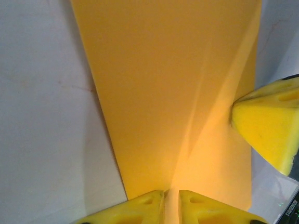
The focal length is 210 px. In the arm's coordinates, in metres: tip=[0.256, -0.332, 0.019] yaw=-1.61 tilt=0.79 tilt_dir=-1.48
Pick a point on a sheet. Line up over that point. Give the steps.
Sheet: pixel (166, 94)
Where the gripper would land: (165, 197)
Gap right in the image ≈ 0.000 m
Gap up in the image ≈ 0.049 m
Image right, in the arm's axes = (cos(yaw), sin(yaw)) = (cos(-1.61), sin(-1.61)) = (-0.039, -0.999)
Image up, in the arm's axes = (-sin(yaw), cos(yaw)) = (0.999, -0.039)
Move = gap right × image right + gap up × image up = 0.000 × (-0.039, -0.999) + 0.049 × (0.999, -0.039) = (0.049, -0.002) m
New position = tip + move = (0.256, -0.332) + (0.049, -0.002) = (0.305, -0.334) m
Length of the move = √(0.049² + (-0.002)²) = 0.049 m
Lined up to begin with (within 0.02 m)? 0.049 ≥ 0.02, so no
